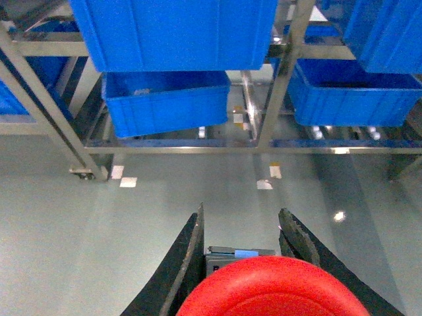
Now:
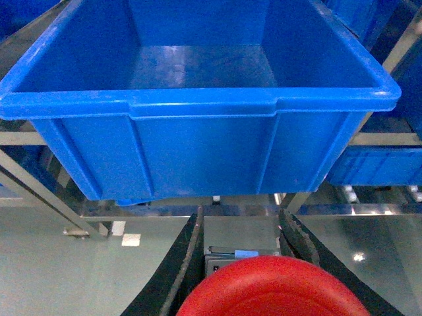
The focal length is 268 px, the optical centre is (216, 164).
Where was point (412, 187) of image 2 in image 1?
[371, 128]
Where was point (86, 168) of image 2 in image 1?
[96, 32]
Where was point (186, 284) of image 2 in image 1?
on the gripper
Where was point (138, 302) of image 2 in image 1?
on the gripper
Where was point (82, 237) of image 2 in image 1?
[85, 178]
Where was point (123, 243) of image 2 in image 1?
[122, 184]
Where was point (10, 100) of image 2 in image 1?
out of view
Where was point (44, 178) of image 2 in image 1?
[57, 102]
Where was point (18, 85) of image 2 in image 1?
out of view
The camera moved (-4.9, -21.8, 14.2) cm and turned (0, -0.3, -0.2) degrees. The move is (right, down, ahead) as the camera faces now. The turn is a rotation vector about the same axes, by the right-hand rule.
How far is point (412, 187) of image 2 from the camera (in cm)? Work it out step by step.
Same point in image 1: (371, 128)
Lens distortion: small
Without the rotation = (371, 128) rotated by (0, 0.3, 0.2) degrees = (373, 128)
Disparity in y = 128 − 187 = -59 px
Pixels from centre = 128 − 164 = -36 px
Depth = (focal length × move down − pixels from centre × move ahead) ÷ disparity = (268 × (-21.8) − (-36) × 14.2) ÷ (-59) = (-5842.4 − (-511.2)) ÷ (-59) = -5331.2 ÷ (-59) = 90.4 cm
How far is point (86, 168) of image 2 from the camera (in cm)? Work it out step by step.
Same point in image 1: (96, 32)
Lens distortion: small
Without the rotation = (96, 32) rotated by (0, 0.3, 0.2) degrees = (98, 32)
Disparity in y = 32 − 168 = -136 px
Pixels from centre = 32 − 164 = -132 px
Depth = (focal length × move down − pixels from centre × move ahead) ÷ disparity = (268 × (-21.8) − (-132) × 14.2) ÷ (-136) = (-5842.4 − (-1874.4)) ÷ (-136) = -3968 ÷ (-136) = 29.2 cm
